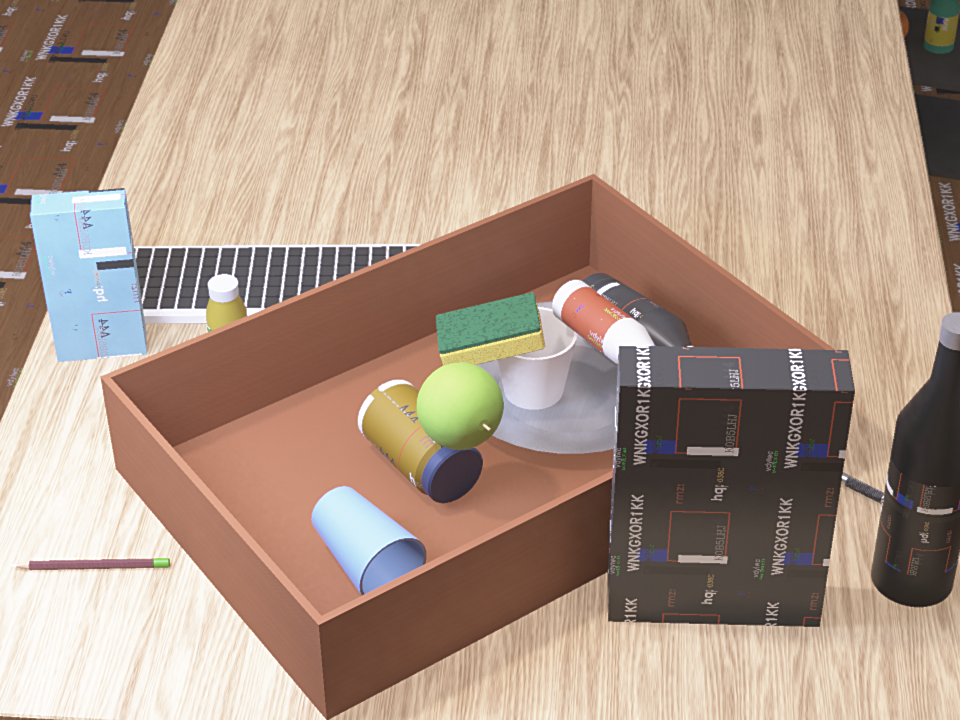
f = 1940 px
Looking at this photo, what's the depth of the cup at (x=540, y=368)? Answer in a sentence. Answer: The distance from the camera to the cup at (x=540, y=368) is 6.4 feet.
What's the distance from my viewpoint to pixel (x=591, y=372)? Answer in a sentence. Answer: The z-distance from the camera to pixel (x=591, y=372) is 6.7 feet.
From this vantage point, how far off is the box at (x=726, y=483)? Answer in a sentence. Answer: Seen from the camera, the box at (x=726, y=483) lies at a depth of 5.4 feet.
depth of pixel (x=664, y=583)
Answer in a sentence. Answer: Relative to the camera, pixel (x=664, y=583) sits at a depth of 5.7 feet.
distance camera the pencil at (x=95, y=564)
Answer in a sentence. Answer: The pencil at (x=95, y=564) lies at roughly 6.0 feet from the camera.
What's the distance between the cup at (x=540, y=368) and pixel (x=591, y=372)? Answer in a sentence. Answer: The real-world distance between the cup at (x=540, y=368) and pixel (x=591, y=372) is approximately 0.4 feet.
